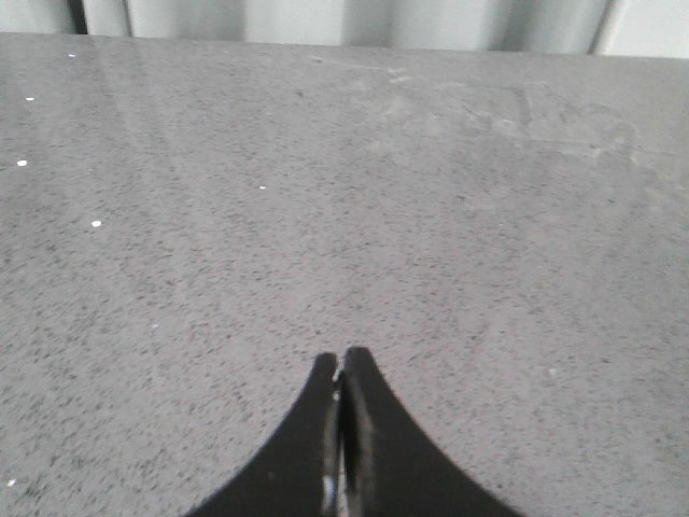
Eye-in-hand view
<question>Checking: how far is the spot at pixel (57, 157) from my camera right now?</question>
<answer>16.7 inches from the camera.</answer>
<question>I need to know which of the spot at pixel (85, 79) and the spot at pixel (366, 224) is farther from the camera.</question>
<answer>The spot at pixel (85, 79).</answer>
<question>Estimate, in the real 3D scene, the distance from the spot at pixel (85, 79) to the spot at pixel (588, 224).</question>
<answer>Best guess: 18.5 inches.</answer>
